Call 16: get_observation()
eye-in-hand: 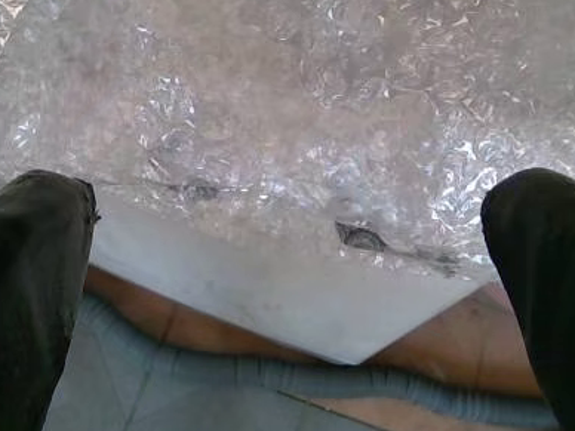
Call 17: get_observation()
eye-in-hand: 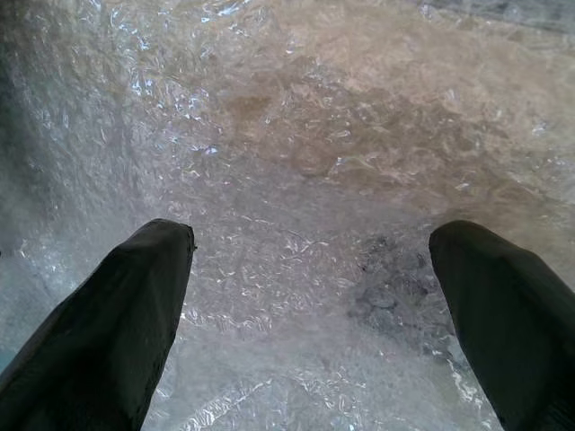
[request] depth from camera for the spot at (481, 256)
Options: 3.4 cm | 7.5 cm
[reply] 7.5 cm
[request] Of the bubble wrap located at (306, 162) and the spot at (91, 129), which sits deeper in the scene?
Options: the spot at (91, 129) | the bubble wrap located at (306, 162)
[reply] the spot at (91, 129)
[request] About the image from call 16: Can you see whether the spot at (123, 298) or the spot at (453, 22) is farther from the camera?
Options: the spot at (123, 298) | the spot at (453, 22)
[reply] the spot at (123, 298)
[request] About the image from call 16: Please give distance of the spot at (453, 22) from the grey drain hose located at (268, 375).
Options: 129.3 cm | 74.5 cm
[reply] 74.5 cm
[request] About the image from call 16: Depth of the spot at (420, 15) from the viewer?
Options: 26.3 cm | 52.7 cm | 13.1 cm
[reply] 13.1 cm
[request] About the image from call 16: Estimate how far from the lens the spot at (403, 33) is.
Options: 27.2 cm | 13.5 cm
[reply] 13.5 cm
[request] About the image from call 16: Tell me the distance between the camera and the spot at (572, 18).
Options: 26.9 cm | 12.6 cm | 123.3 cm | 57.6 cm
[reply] 12.6 cm
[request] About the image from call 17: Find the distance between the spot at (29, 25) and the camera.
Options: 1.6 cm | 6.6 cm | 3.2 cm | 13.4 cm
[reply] 13.4 cm
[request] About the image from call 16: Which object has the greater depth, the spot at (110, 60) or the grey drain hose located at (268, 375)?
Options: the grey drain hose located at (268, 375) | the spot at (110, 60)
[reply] the grey drain hose located at (268, 375)
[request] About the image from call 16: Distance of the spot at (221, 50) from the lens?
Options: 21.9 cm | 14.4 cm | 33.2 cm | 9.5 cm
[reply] 14.4 cm
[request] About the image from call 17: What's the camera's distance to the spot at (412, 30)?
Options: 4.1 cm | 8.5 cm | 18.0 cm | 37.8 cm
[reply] 8.5 cm
